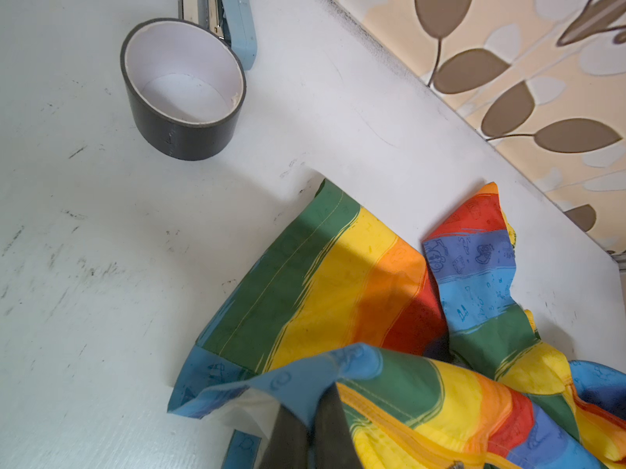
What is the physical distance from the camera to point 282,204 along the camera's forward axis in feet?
0.858

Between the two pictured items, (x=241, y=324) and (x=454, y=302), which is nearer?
(x=241, y=324)

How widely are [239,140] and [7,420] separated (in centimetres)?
23.9

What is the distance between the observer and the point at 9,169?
0.177 m

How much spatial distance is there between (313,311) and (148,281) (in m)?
0.137

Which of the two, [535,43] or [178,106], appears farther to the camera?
[535,43]

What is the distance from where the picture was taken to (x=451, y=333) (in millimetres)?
302

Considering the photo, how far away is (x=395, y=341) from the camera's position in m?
0.275

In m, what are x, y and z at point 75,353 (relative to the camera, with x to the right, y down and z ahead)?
(-0.156, 0.073, 0.170)

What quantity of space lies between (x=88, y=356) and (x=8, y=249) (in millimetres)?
82

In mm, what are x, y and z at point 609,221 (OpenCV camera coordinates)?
(653, -27, 578)

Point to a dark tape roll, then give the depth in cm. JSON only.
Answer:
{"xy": [182, 89], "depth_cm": 24.0}

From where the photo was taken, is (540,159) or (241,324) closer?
(241,324)

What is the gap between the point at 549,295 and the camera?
0.458m

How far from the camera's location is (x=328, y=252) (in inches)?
10.25

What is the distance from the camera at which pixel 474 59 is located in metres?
0.402

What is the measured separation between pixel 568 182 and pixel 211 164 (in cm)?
67.5

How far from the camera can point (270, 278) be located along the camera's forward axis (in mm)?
231
